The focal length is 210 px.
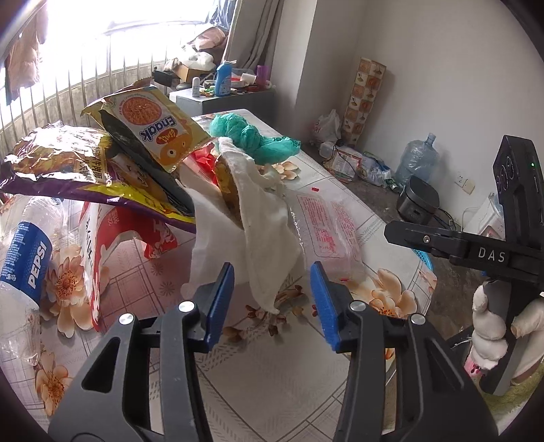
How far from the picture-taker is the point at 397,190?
1.259 meters

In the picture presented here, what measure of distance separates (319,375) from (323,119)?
1.553m

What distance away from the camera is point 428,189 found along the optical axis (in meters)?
1.016

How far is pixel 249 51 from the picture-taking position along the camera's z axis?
112.4 centimetres

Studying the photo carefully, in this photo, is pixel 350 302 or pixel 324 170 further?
pixel 324 170

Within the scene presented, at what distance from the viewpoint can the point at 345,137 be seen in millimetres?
1512

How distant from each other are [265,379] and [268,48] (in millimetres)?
1642

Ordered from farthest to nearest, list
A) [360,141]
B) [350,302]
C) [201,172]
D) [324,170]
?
[360,141], [324,170], [201,172], [350,302]

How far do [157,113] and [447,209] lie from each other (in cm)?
183.5

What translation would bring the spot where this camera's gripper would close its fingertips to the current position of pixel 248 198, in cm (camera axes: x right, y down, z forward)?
(-2.0, -4.9, 3.1)

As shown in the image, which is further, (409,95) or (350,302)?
(409,95)

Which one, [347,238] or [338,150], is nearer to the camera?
[347,238]

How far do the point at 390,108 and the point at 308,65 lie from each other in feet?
2.377

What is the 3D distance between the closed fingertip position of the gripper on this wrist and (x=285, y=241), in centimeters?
5.6

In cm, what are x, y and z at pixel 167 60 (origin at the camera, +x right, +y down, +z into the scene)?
(-110.2, -160.8, 149.9)

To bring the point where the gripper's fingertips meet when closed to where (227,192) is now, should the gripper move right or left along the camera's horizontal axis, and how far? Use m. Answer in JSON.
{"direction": "left", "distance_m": 0.039}

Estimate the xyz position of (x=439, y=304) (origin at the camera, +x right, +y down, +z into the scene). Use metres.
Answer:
(0.780, 0.417, 0.685)

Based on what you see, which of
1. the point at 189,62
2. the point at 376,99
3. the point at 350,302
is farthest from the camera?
the point at 376,99

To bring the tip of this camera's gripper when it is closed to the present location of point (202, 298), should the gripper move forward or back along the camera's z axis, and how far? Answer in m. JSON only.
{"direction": "back", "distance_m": 0.049}

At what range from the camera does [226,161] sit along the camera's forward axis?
0.543 feet

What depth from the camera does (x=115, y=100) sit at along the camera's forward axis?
0.114 meters

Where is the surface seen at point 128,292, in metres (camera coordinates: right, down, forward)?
(-0.137, 0.072, 0.152)

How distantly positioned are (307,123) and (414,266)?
1.409 m

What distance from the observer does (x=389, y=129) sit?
136.3 cm

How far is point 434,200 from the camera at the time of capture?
952 millimetres

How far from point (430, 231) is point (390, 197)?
1.293 m

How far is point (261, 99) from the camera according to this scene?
3.743 ft
